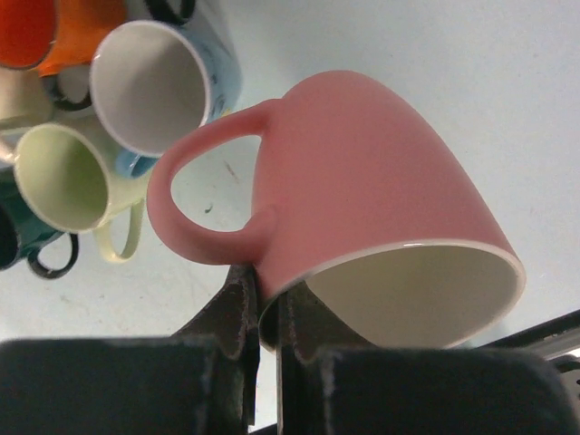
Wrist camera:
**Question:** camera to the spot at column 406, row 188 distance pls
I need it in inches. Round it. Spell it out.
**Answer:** four inches

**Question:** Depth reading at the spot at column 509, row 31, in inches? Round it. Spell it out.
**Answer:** eleven inches

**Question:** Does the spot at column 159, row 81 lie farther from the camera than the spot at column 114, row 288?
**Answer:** no

